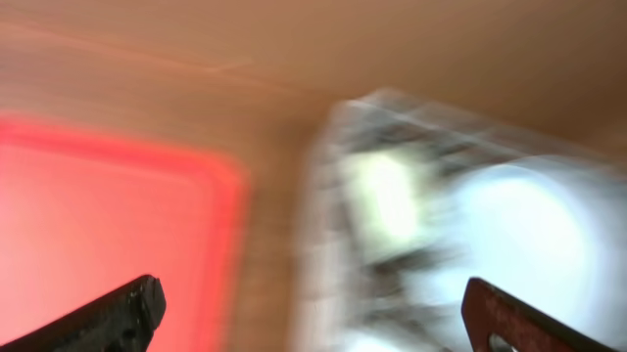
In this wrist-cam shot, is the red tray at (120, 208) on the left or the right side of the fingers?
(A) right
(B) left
B
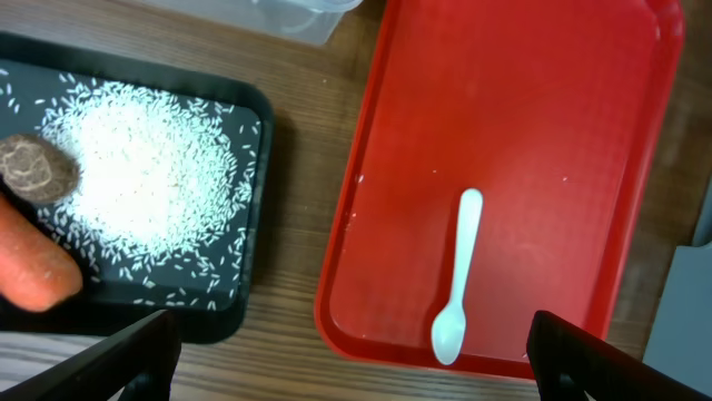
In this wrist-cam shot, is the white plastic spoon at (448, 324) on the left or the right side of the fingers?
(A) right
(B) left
A
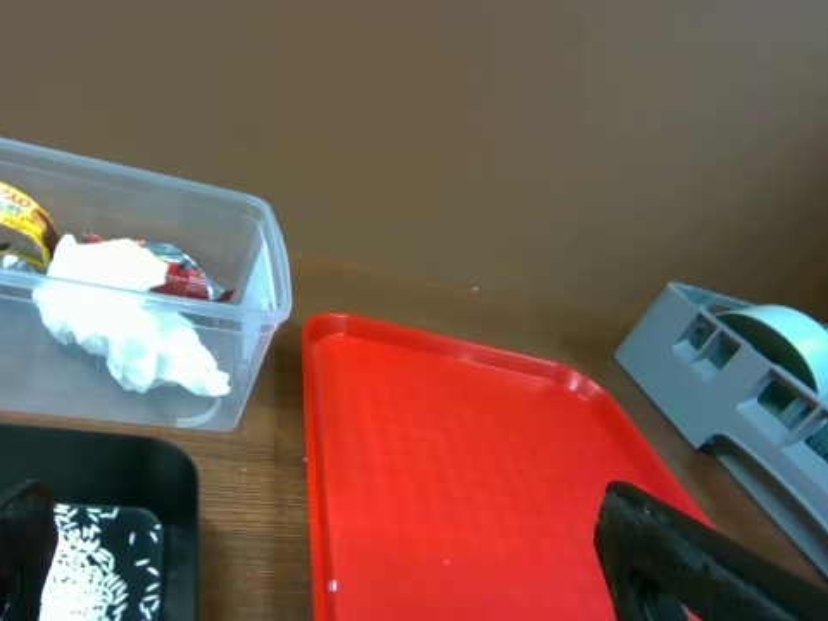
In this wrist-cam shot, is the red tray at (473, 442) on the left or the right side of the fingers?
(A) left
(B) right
B
